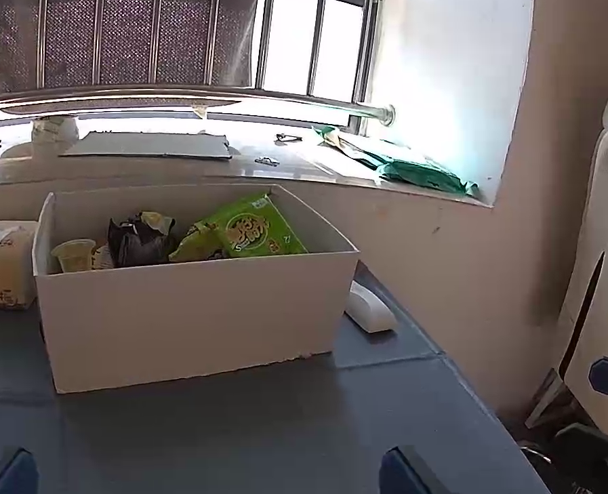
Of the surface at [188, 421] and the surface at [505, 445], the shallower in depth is the surface at [188, 421].
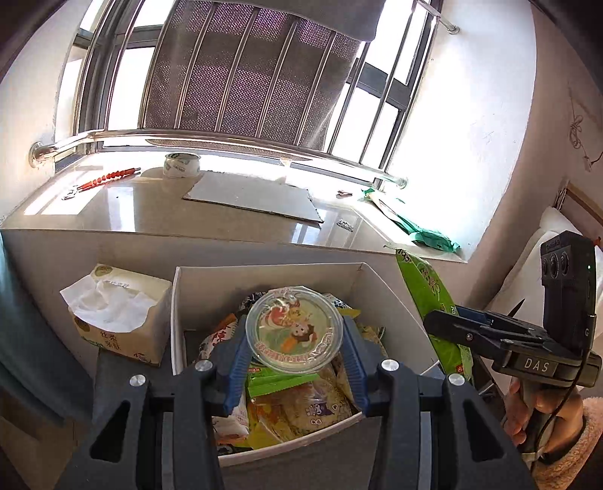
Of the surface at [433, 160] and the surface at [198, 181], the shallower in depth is the surface at [198, 181].
